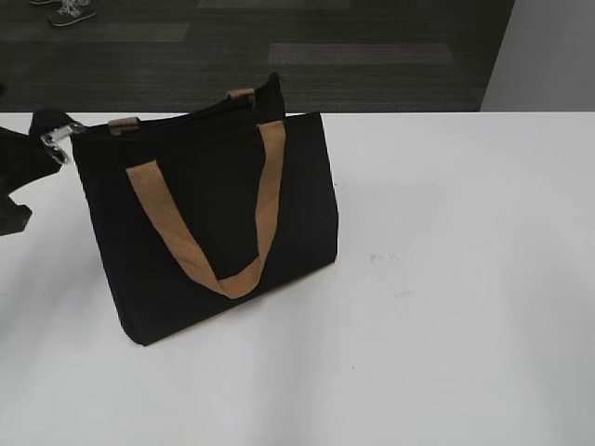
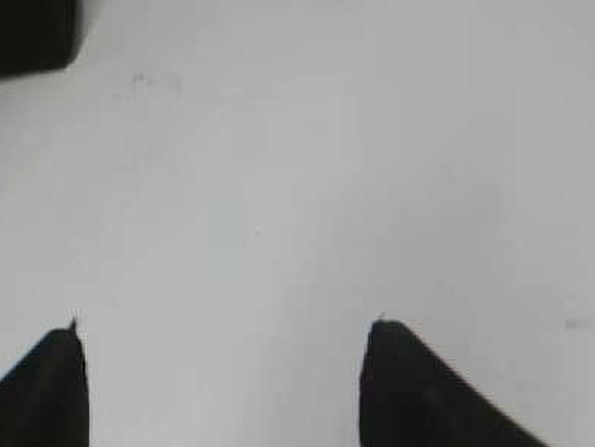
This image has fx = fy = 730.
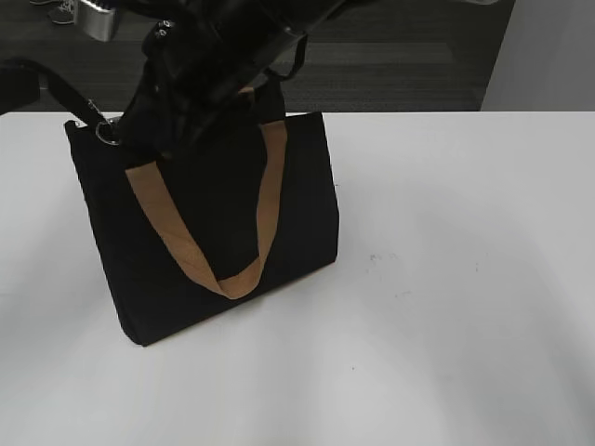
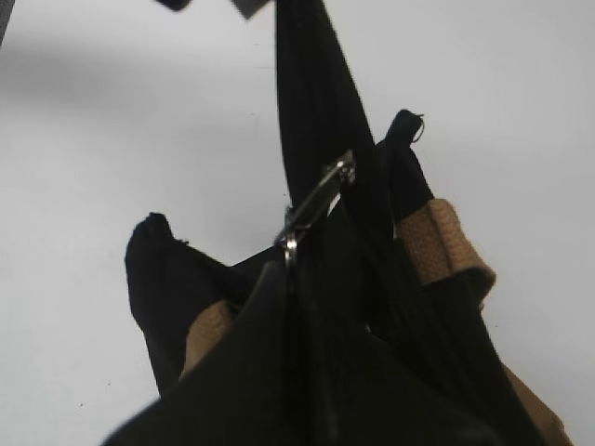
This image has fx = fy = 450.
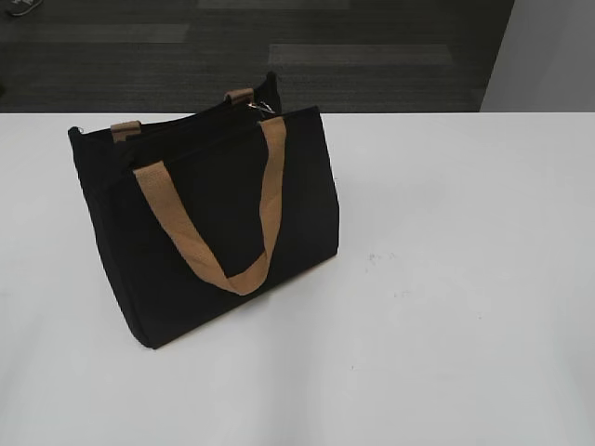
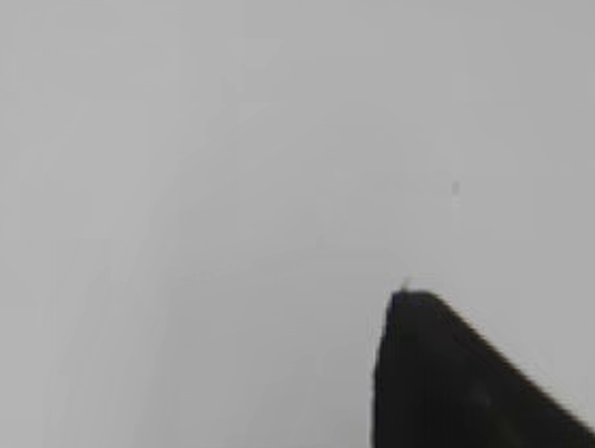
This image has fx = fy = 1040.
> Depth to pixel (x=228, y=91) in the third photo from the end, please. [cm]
Approx. 40.2 cm.
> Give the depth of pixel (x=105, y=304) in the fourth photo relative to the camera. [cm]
Approx. 31.8 cm.
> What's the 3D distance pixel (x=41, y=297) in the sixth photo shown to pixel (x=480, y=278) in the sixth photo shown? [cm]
Approx. 16.1 cm.
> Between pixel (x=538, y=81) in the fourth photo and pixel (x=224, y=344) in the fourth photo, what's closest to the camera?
Pixel (x=224, y=344) in the fourth photo.
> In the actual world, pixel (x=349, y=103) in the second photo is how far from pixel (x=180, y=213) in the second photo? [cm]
Approx. 13.3 cm.
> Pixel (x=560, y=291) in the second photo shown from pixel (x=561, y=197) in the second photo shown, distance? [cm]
Approx. 6.1 cm.
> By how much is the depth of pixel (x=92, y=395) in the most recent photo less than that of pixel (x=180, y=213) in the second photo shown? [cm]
8.0 cm.
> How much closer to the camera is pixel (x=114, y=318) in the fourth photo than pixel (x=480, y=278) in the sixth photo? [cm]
8.4 cm.
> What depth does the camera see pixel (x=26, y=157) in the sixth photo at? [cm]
Approx. 40.0 cm.
